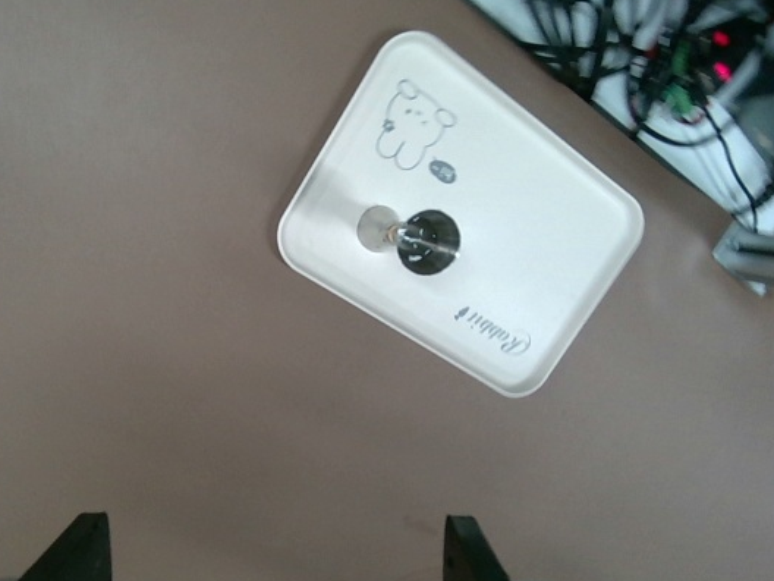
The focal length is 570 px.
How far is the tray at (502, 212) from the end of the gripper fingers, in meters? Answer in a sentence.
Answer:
The tray at (502, 212) is located 0.437 m from the end effector's fingertips.
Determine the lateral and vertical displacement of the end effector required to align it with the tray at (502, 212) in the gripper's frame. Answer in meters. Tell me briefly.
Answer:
The gripper should go 0.184 m right and 0.143 m up.
